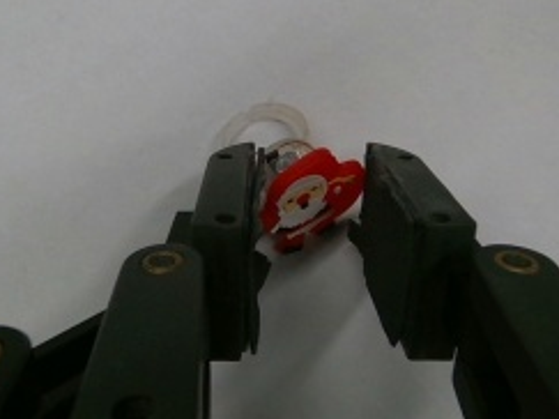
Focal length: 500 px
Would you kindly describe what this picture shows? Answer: Two dark gripper jaws are positioned around a small red Santa figure with a clear ring-shaped band, on a plain pale surface.
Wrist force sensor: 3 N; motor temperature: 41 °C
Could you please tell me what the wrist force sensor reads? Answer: The wrist force sensor reads 3 N.
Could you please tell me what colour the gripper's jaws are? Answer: Dark grey or black
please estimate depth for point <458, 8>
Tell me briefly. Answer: 134 mm or so.
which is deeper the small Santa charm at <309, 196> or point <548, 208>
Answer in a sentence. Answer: My answer is point <548, 208>.
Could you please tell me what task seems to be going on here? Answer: Gripping a small object
